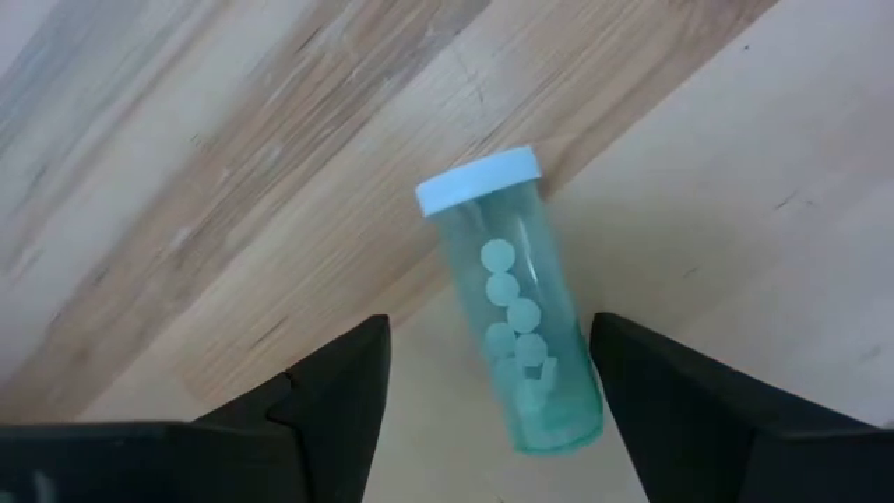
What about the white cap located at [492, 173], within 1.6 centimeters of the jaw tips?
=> No
